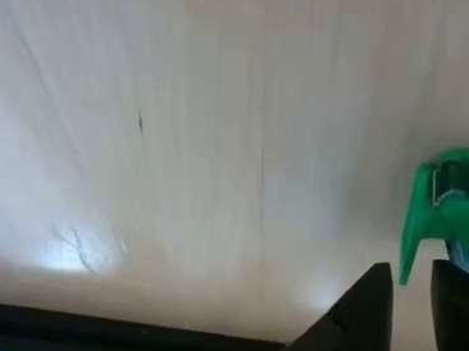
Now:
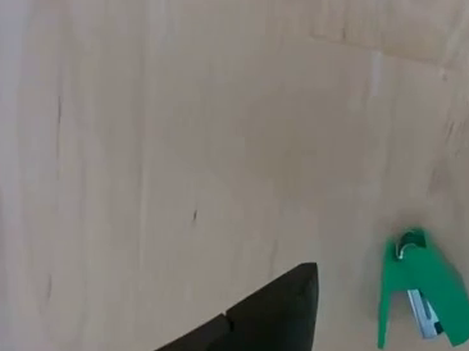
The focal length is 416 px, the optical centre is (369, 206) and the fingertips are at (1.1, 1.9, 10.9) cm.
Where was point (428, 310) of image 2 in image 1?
[467, 258]
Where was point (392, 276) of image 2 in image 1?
[425, 220]
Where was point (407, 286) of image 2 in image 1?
[444, 235]
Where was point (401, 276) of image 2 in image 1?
[437, 225]
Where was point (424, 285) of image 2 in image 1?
[465, 239]
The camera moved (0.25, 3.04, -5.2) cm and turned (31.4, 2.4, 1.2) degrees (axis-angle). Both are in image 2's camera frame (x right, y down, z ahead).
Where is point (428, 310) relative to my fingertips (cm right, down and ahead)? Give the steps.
In image 1: (467, 258)
Lens distortion: small
With the camera's turn undone = (467, 258) rotated by (-31.4, -2.4, -1.2) degrees = (476, 532)
Shift in y = 532 − 310 = 222 px
Pixels from centre = 532 − 206 = 326 px
Depth = (focal length × move down − pixels from centre × move ahead) / shift = (416 × 3.04 − 326 × (-5.2)) / 222 = (1264.64 − (-1695.2)) / 222 = 2959.84 / 222 = 13.3 cm
Right of the camera = (x − centre x) × depth / focal length = (428 − 369) × 13.3 / 416 = 1.9 cm
Down from the camera = (y − centre y) × depth / focal length = (310 − 206) × 13.3 / 416 = 3.3 cm
Offset = (right, down, depth) − fingertips = (1.9, 3.3, 13.3) − (1.1, 1.9, 10.9) = (0.8, 1.4, 2.4) cm
Would the fingertips close on that exact spot? no
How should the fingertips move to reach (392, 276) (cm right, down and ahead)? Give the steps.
In image 1: (425, 220)
Lens distortion: small
With the camera's turn undone = (425, 220) rotated by (-31.4, -2.4, -1.2) degrees = (419, 477)
Shift in y = 477 − 276 = 201 px
Pixels from centre = 477 − 206 = 271 px
Depth = (focal length × move down − pixels from centre × move ahead) / shift = (416 × 3.04 − 271 × (-5.2)) / 201 = (1264.64 − (-1409.2)) / 201 = 2673.84 / 201 = 13.3 cm
Right of the camera = (x − centre x) × depth / focal length = (392 − 369) × 13.3 / 416 = 0.7 cm
Down from the camera = (y − centre y) × depth / focal length = (276 − 206) × 13.3 / 416 = 2.2 cm
Offset = (right, down, depth) − fingertips = (0.7, 2.2, 13.3) − (1.1, 1.9, 10.9) = (-0.4, 0.3, 2.4) cm
Would the fingertips close on that exact spot? no
